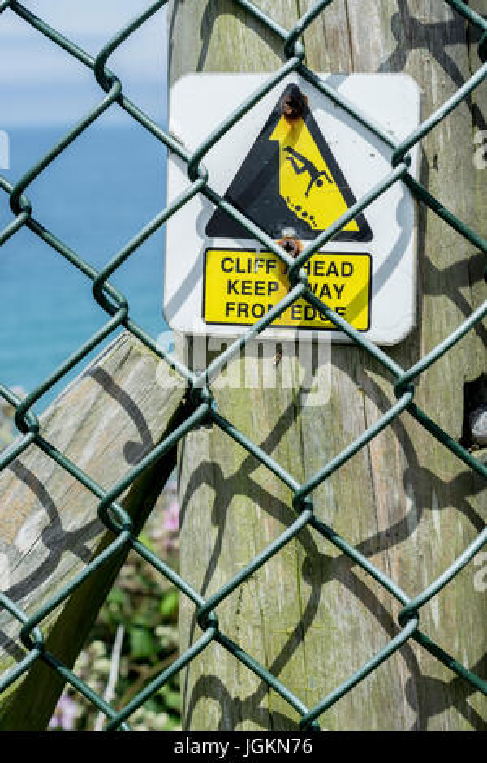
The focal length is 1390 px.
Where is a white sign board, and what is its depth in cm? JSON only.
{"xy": [294, 202], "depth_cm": 55.0}
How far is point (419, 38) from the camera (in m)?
0.55
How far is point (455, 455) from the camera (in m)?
0.55
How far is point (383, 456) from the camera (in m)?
0.56
